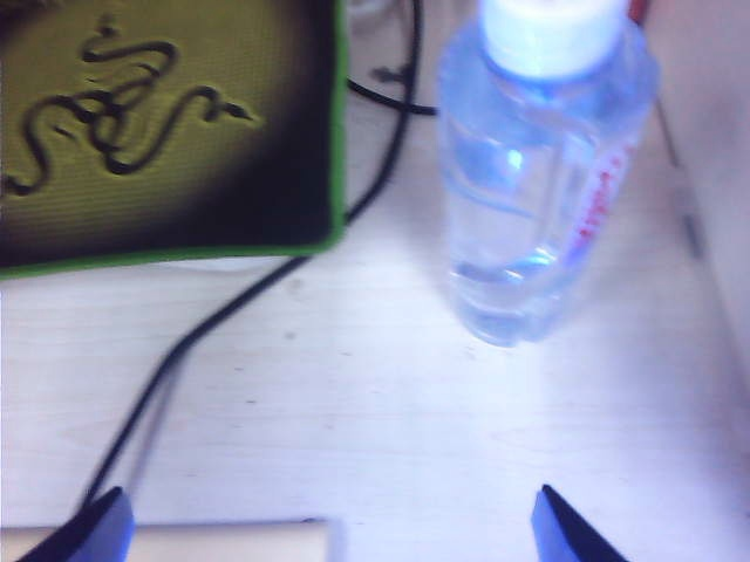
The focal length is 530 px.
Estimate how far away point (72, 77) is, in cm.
30.1
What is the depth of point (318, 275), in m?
0.298
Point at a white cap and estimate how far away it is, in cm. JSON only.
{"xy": [551, 28], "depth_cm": 11.3}
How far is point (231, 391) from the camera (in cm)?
27.6
